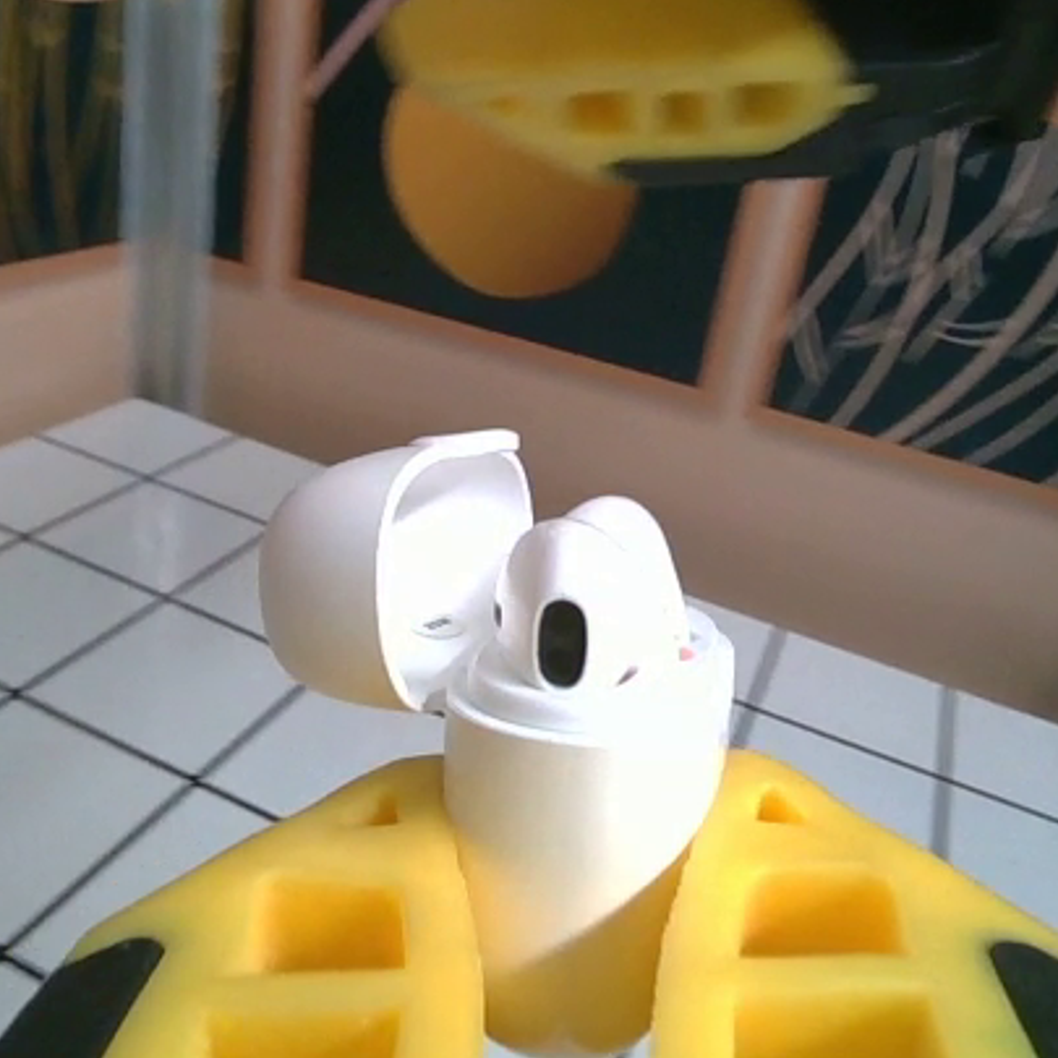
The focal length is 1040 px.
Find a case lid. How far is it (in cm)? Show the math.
Pixel: (374, 510)
Edges: (395, 450), (395, 706)
Span in the image = 706 − 450 = 256 px
Physical span ≈ 2.0 cm
Depth = focal length × physical span ÷ span in the image = 1040 × 2.0 ÷ 256 = 8.1 cm
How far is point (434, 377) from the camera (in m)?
0.74
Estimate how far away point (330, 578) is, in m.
0.08
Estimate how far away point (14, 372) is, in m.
0.69
